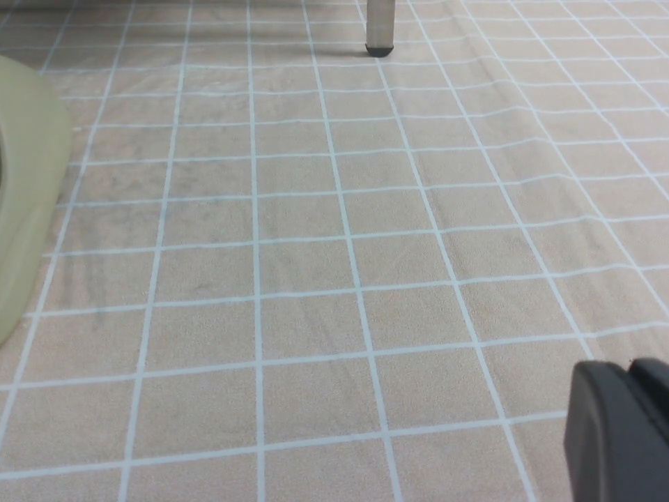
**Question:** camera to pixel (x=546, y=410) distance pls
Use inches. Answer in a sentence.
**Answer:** I'd estimate 10.0 in.

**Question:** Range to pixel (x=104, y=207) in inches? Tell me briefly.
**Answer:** Looks like 13.7 in.

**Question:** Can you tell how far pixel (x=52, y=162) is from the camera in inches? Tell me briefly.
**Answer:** Roughly 13.4 in from the viewpoint.

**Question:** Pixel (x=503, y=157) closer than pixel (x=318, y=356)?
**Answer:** No.

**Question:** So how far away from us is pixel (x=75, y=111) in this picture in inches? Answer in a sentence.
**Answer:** The camera is 16.4 in from pixel (x=75, y=111).

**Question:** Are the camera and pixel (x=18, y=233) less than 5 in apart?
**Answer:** No.

